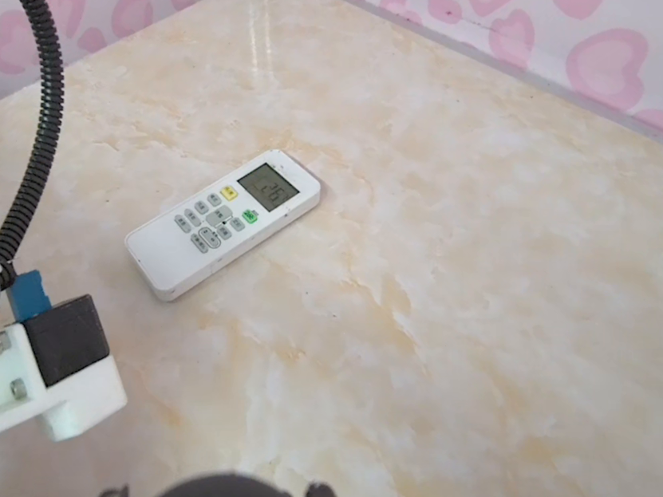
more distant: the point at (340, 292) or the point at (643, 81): The point at (643, 81).
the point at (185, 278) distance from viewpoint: 0.319m.
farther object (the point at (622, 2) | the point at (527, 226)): The point at (622, 2).
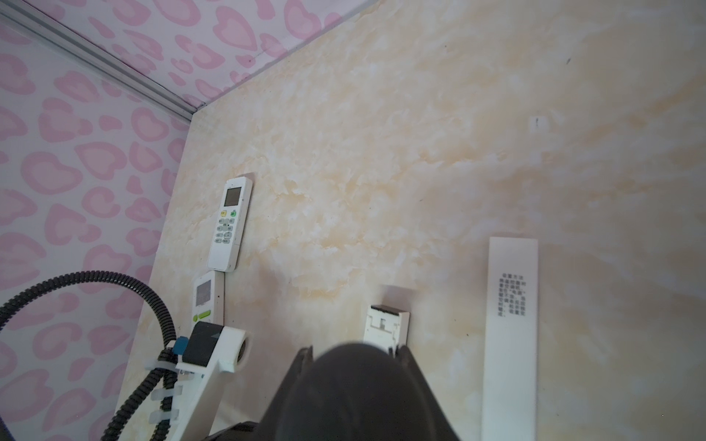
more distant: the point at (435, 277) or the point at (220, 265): The point at (220, 265).
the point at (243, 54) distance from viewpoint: 0.469m.
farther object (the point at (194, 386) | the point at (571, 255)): The point at (194, 386).
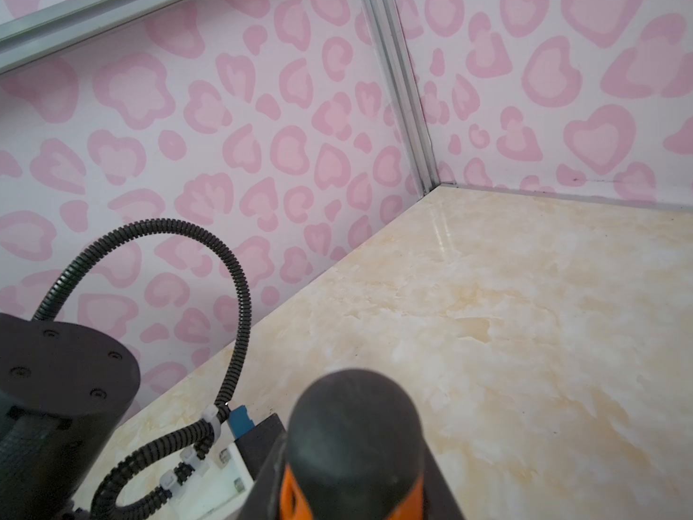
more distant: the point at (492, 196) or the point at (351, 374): The point at (492, 196).
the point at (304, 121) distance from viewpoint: 0.524m.
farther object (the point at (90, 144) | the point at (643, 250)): The point at (90, 144).
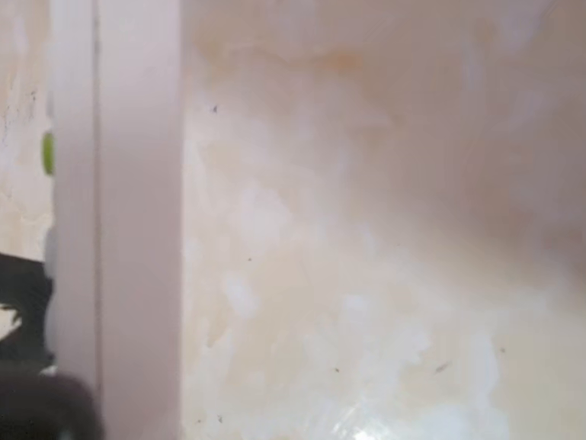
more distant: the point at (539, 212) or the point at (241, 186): The point at (241, 186).
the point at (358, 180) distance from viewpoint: 0.182m.
